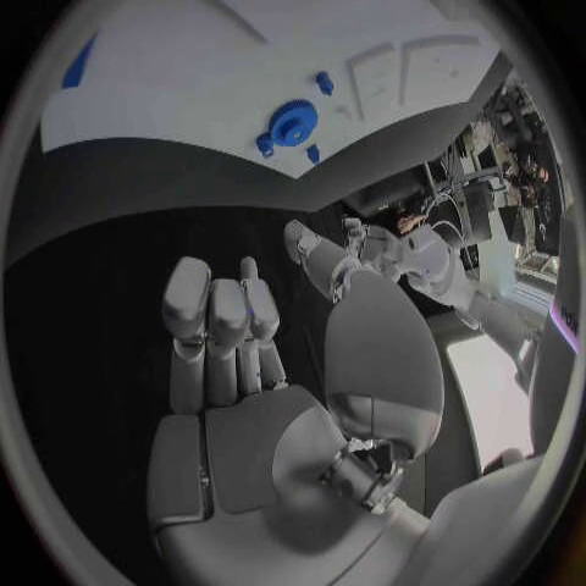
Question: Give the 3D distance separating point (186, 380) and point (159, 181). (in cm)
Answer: 20.9 cm

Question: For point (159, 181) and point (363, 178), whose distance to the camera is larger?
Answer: Point (363, 178)

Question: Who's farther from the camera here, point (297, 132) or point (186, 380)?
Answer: Point (297, 132)

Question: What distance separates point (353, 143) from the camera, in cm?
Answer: 26.4 cm

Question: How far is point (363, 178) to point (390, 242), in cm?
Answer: 35.0 cm

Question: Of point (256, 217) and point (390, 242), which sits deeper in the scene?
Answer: Point (256, 217)

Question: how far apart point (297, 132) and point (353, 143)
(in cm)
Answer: 18.5 cm

